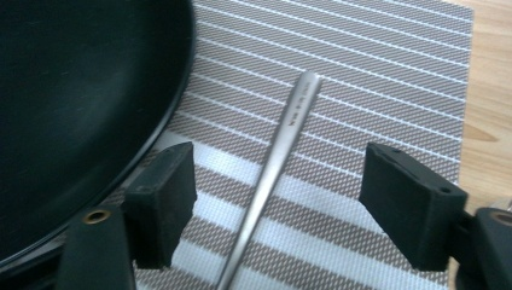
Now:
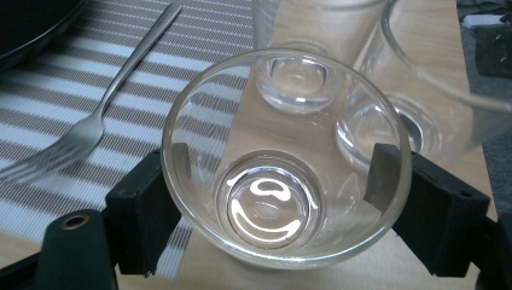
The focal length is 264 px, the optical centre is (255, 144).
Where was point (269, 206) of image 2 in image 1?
out of view
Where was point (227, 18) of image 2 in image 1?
[396, 109]
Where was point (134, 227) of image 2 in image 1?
on the gripper
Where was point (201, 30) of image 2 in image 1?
[359, 133]
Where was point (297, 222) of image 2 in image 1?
out of view
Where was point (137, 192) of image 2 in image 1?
on the gripper
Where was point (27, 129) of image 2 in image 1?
out of view
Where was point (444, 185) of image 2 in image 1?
on the gripper
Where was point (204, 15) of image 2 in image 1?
[359, 98]
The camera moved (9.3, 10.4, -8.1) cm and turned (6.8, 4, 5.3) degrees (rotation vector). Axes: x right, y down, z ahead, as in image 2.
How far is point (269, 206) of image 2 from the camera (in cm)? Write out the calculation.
Same point in image 1: out of view, so can't triangulate
Estimated depth ≈ 13.8 cm
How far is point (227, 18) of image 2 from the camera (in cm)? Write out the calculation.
Same point in image 1: (396, 109)
Lens distortion: small
With the camera's turn undone = (396, 109) rotated by (-6.8, -4, -5.3) degrees = (370, 130)
Shift in x = 370 - 227 = 143 px
Pixels from centre = 370 - 255 = 115 px
Depth = (focal length · move right - pixels from centre · move ahead) / shift = (264 · 9.3 - 115 · (-8.1)) / 143 = (2455.2 - (-931.5)) / 143 = 3386.7 / 143 = 23.7 cm
